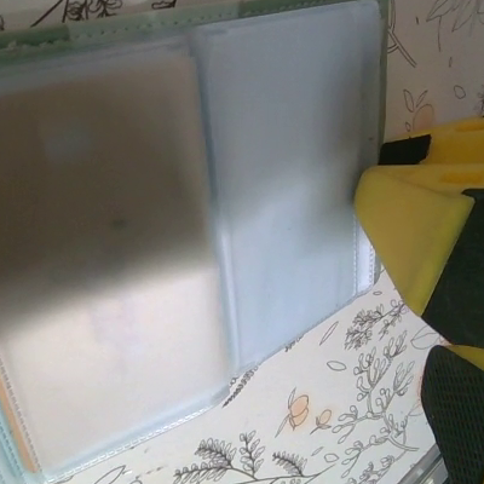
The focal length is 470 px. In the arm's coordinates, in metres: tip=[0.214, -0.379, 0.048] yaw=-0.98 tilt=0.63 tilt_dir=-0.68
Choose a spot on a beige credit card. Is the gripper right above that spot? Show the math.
Beige credit card: pixel (74, 258)
Where the gripper would land: (138, 320)
Gap right in the picture ≈ -0.015 m
Gap up in the picture ≈ 0.019 m
Picture right, in the arm's axes = (cos(yaw), sin(yaw)) = (cos(-0.98), sin(-0.98)) = (0.557, -0.830)
Picture up, in the arm's axes = (-sin(yaw), cos(yaw)) = (0.830, 0.557)
Move = gap right × picture right + gap up × picture up = -0.015 × (0.557, -0.830) + 0.019 × (0.830, 0.557) = (0.007, 0.023) m
Goal = tip + move = (0.214, -0.379) + (0.007, 0.023) = (0.221, -0.356) m
Length of the move = √(0.007² + 0.023²) = 0.024 m
Lined up (within 0.02 m)? 0.024 ≥ 0.02, so no
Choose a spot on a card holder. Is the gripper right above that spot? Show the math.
Card holder: pixel (292, 126)
Where the gripper would land: (138, 320)
Gap right in the picture ≈ 0.049 m
Gap up in the picture ≈ 0.041 m
Picture right, in the arm's axes = (cos(yaw), sin(yaw)) = (cos(-0.98), sin(-0.98)) = (0.557, -0.830)
Picture up, in the arm's axes = (-sin(yaw), cos(yaw)) = (0.830, 0.557)
Move = gap right × picture right + gap up × picture up = 0.049 × (0.557, -0.830) + 0.041 × (0.830, 0.557) = (0.061, -0.018) m
Goal = tip + move = (0.214, -0.379) + (0.061, -0.018) = (0.275, -0.397) m
Length of the move = √(0.061² + (-0.018)²) = 0.064 m
Lined up (within 0.02 m)? 0.064 ≥ 0.02, so no
